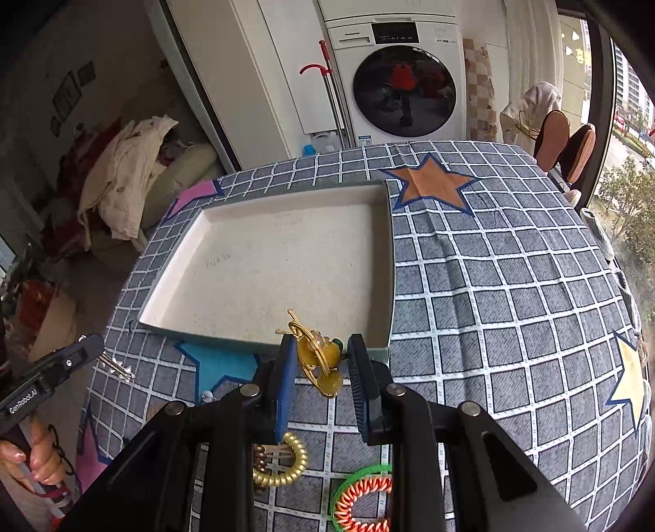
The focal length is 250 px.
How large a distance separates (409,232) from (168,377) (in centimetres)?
32.5

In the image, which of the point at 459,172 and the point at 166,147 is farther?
the point at 166,147

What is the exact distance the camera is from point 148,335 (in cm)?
28.0

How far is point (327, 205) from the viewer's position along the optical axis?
0.33 m

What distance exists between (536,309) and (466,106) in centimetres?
126.5

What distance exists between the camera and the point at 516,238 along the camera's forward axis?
0.23m

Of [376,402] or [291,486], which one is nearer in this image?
[376,402]

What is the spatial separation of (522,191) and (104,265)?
6.012 feet

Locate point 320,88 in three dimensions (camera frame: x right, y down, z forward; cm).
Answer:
(0.1, -94.5, 98.1)

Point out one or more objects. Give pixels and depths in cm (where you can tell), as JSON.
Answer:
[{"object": "green ring", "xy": [360, 501]}, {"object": "clip", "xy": [117, 366]}, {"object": "washing machine", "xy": [405, 82], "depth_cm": 84.2}, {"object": "gold coil tie", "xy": [282, 462]}, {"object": "box", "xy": [384, 351], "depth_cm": 17.1}, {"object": "yellow beaded hair tie", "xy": [321, 360]}]

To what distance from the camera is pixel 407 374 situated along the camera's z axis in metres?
0.18

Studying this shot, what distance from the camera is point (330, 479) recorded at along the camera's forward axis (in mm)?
148

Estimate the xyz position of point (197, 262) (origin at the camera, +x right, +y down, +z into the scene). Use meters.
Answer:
(-0.180, -0.025, 0.336)

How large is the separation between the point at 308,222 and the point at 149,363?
0.28m

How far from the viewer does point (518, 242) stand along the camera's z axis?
0.22 meters

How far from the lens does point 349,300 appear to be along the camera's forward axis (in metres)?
0.24

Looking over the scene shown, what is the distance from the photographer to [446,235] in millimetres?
255

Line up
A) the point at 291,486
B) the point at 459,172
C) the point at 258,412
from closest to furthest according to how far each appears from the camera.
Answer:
the point at 258,412 → the point at 291,486 → the point at 459,172
